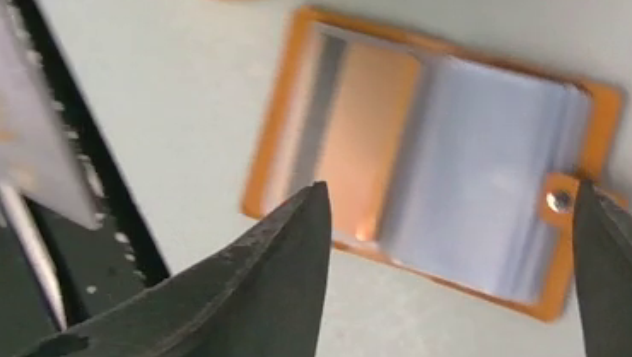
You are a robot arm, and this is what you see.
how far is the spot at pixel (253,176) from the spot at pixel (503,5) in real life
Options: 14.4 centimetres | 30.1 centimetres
14.4 centimetres
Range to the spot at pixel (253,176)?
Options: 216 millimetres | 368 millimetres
368 millimetres
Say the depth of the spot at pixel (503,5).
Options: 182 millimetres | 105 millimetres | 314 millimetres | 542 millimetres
314 millimetres
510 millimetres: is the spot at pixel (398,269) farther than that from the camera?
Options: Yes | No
No
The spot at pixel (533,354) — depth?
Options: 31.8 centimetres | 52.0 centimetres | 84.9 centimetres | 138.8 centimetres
31.8 centimetres
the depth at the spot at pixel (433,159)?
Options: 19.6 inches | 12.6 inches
12.6 inches
